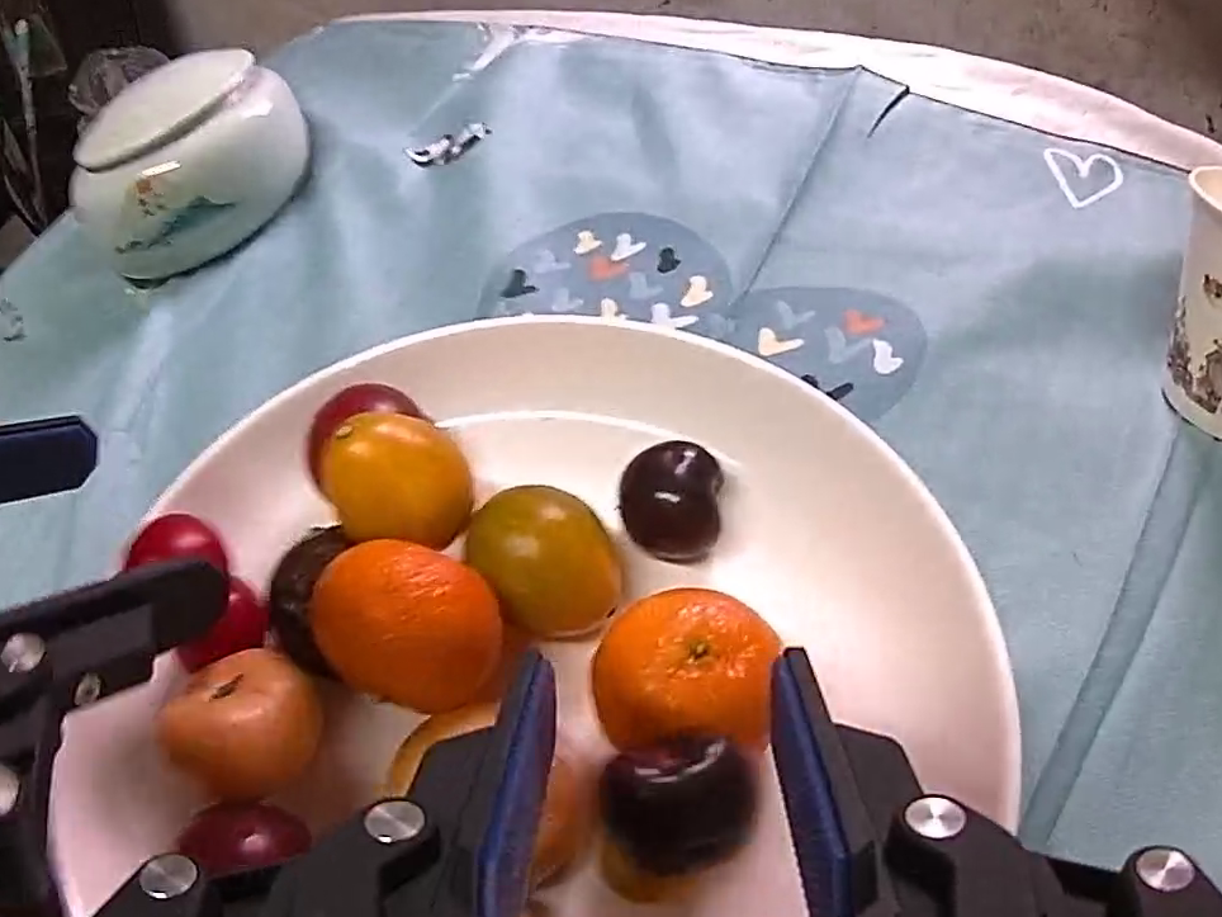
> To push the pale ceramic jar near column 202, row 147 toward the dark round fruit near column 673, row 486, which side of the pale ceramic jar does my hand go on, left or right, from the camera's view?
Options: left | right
left
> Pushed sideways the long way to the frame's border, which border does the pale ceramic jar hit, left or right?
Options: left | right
right
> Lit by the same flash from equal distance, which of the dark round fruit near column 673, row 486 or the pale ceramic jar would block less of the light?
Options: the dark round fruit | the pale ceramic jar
the dark round fruit
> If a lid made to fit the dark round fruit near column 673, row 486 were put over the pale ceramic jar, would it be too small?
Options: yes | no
yes
